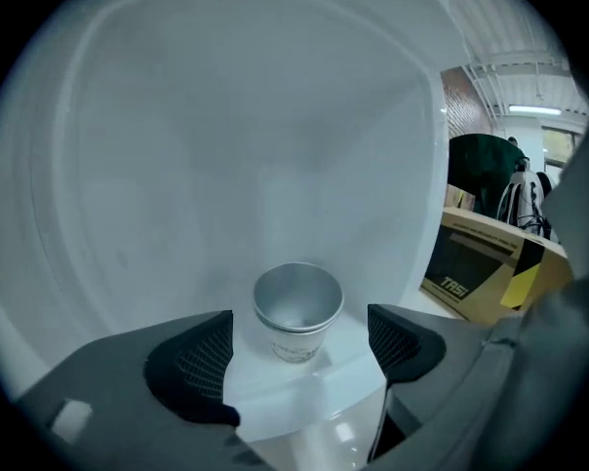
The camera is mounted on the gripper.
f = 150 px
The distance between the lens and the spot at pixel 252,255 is 22.1 cm.
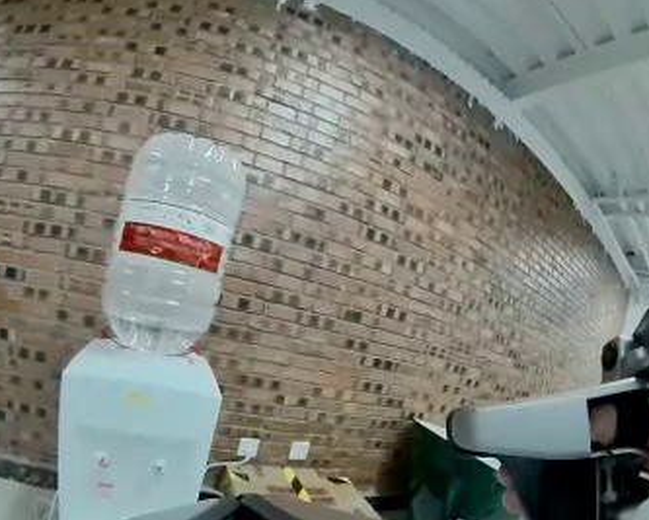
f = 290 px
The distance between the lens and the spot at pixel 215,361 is 97.8 cm.
